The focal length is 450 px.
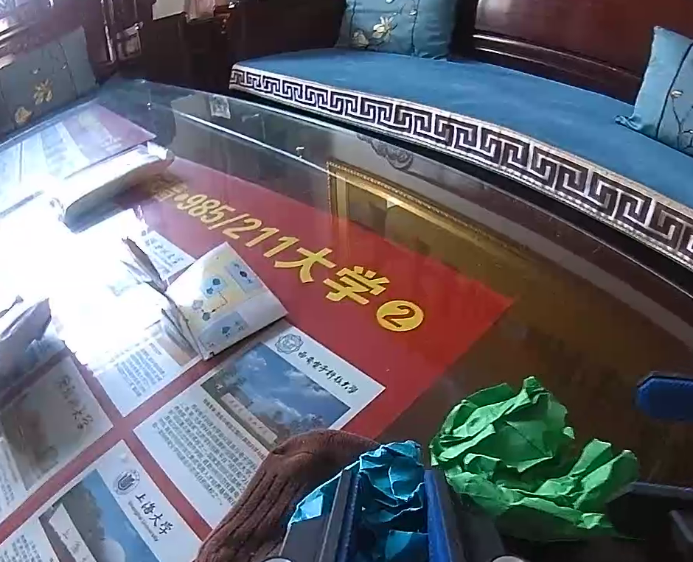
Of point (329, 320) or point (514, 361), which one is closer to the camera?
point (514, 361)

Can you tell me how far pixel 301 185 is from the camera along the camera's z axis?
1.240 ft

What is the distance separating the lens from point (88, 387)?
0.212m

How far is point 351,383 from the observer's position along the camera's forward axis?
204 millimetres

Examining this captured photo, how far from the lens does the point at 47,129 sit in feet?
2.660

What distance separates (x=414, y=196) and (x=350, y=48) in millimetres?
1410

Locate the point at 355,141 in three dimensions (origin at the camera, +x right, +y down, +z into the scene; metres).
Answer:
(0.007, -0.146, 0.457)

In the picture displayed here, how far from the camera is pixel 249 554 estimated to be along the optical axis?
0.130m

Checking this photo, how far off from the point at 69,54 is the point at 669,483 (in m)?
2.200

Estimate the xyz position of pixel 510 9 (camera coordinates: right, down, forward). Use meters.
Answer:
(0.471, -0.885, 1.176)

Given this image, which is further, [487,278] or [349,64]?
[349,64]

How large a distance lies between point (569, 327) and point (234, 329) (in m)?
0.180

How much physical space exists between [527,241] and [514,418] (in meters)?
0.179

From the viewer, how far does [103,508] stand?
15.6cm

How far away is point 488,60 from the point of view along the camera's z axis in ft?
4.303

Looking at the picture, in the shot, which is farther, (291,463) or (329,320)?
(329,320)

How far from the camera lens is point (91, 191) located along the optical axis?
0.384m

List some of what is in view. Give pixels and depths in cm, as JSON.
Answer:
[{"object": "crumpled green paper ball", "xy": [526, 459], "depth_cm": 13.8}, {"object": "blue-cushioned wooden sofa", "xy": [537, 124], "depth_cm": 79.5}, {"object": "crumpled blue paper ball", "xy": [386, 507], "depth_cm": 11.2}, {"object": "folded booklet", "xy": [224, 308], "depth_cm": 24.0}, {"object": "brown cloth", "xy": [279, 492], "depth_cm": 15.1}]
